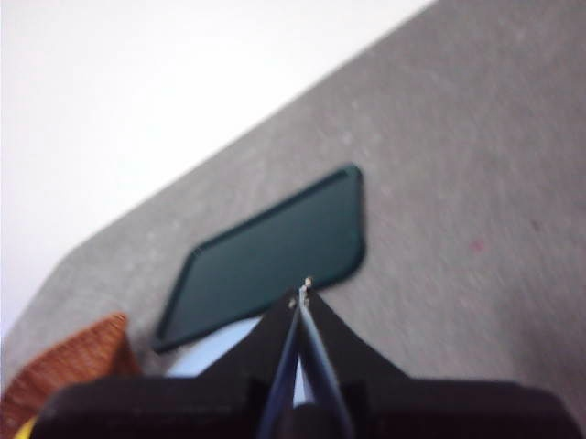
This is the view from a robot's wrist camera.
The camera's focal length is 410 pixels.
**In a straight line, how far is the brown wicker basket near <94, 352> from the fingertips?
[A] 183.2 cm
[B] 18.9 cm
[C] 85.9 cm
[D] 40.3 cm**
D

